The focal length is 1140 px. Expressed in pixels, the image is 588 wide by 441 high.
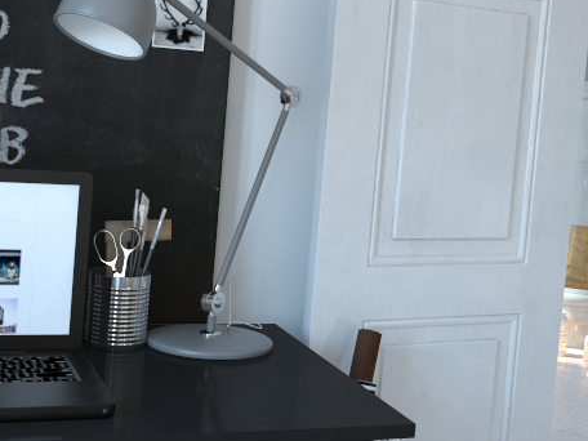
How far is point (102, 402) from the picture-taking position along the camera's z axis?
164cm

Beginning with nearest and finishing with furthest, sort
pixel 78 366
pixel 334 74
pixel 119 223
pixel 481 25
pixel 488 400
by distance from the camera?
pixel 78 366, pixel 119 223, pixel 334 74, pixel 481 25, pixel 488 400

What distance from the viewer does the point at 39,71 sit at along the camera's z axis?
2.16 metres

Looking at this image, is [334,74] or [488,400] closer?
[334,74]

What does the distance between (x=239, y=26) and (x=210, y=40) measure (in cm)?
10

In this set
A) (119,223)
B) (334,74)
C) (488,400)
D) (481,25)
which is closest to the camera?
(119,223)

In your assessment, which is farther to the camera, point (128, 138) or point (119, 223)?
point (128, 138)

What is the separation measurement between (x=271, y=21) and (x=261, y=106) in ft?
0.58

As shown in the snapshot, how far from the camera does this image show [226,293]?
2.41m

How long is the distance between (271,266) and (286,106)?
397 millimetres

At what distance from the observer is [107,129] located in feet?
7.27

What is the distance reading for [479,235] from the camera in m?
2.46

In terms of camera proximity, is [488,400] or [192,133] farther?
[488,400]

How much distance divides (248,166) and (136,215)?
1.23 ft

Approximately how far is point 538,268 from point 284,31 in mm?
784

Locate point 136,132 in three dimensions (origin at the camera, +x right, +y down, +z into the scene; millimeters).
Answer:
(-306, -173, 2237)

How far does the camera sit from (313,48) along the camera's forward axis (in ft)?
7.86

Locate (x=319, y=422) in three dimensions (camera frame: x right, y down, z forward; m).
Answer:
(0.04, 0.29, 1.69)

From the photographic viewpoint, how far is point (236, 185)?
7.82 ft

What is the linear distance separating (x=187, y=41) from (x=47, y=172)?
50 centimetres

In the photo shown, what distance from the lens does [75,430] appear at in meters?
1.58

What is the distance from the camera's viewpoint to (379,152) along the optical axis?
2311 millimetres

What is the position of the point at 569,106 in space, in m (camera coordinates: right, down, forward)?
(0.62, -0.26, 2.53)
